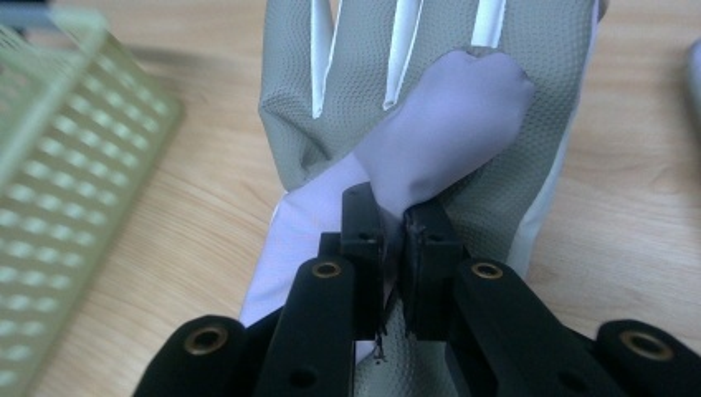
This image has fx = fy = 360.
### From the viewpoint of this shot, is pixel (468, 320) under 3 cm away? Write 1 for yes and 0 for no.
0

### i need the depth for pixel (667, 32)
19.6 cm or so.

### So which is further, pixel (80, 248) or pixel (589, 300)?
pixel (80, 248)

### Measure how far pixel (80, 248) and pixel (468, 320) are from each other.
Somewhere around 26.4 cm.

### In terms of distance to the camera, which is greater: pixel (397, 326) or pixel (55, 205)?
That's pixel (55, 205).

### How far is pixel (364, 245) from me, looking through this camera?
I'd say 7.8 cm.

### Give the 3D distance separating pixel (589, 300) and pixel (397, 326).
Approximately 11.9 cm.

